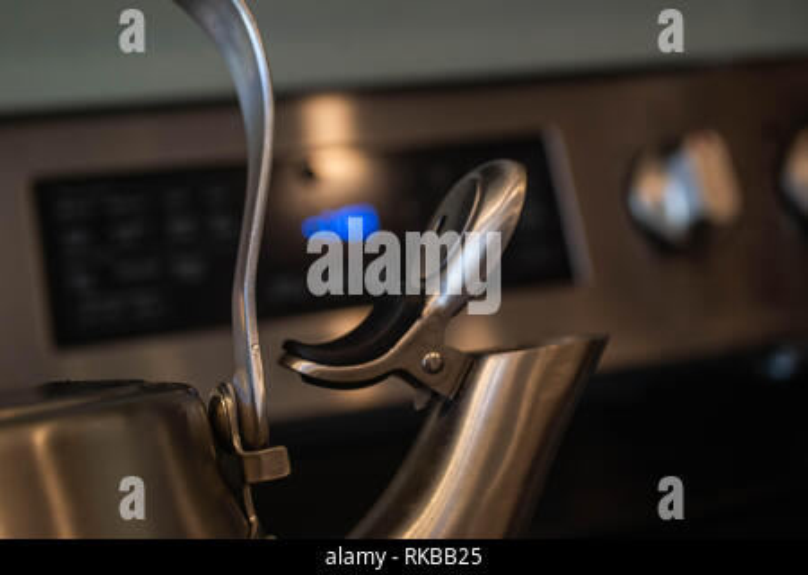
Nearer to camera: the stove knob at (x=685, y=189), or the metal trigger lever?

the metal trigger lever

What's the camera's distance to the blue indicator light in centimetres? Round it. Say it as you would aloud.

sixty-two centimetres

Estimate how far the blue indicator light at (x=342, y=221) lies from the stove knob at (x=685, y=189) in the physical scene. (Unit: centimetres) Round it. Say it as you would aloud.

seventeen centimetres

What's the range from the camera to the black control panel in centimetres? Round it. Say it as you would aloud.

sixty centimetres

What depth would a depth sensor at the camera report for the point at (x=780, y=396) in centimetres? Round it. Say it as you would aloud.

seventy-one centimetres

